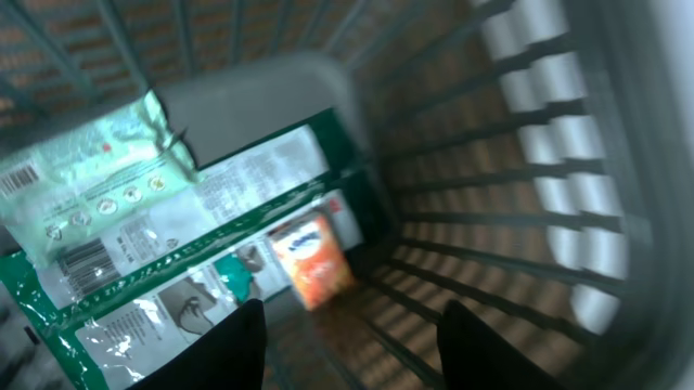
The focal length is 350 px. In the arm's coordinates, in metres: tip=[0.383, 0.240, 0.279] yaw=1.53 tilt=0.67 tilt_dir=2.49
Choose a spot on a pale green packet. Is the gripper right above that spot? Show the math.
Pale green packet: pixel (92, 174)
Where the gripper would land: (236, 252)
Error right in the image ≈ -0.108 m
Error up in the image ≈ 0.060 m
Image right, in the arm's axes = (cos(yaw), sin(yaw)) = (cos(1.53), sin(1.53)) = (0.041, 0.999)
Image up, in the arm's axes = (-sin(yaw), cos(yaw)) = (-0.999, 0.041)
Move = error right × image right + error up × image up = -0.108 × (0.041, 0.999) + 0.060 × (-0.999, 0.041) = (-0.064, -0.105) m
Target = tip + move = (0.383, 0.240) + (-0.064, -0.105) = (0.319, 0.135) m
Length of the move = √((-0.064)² + (-0.105)²) = 0.123 m
Lined up (within 0.02 m)? 0.123 ≥ 0.02, so no
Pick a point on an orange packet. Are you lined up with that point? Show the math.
Orange packet: pixel (305, 242)
Where the gripper would land: (236, 252)
Error right in the image ≈ 0.054 m
Error up in the image ≈ 0.009 m
Image right, in the arm's axes = (cos(yaw), sin(yaw)) = (cos(1.53), sin(1.53)) = (0.041, 0.999)
Image up, in the arm's axes = (-sin(yaw), cos(yaw)) = (-0.999, 0.041)
Move = error right × image right + error up × image up = 0.054 × (0.041, 0.999) + 0.009 × (-0.999, 0.041) = (-0.007, 0.054) m
Target = tip + move = (0.383, 0.240) + (-0.007, 0.054) = (0.376, 0.294) m
Length of the move = √((-0.007)² + 0.054²) = 0.054 m
Lined up (within 0.02 m)? 0.054 ≥ 0.02, so no
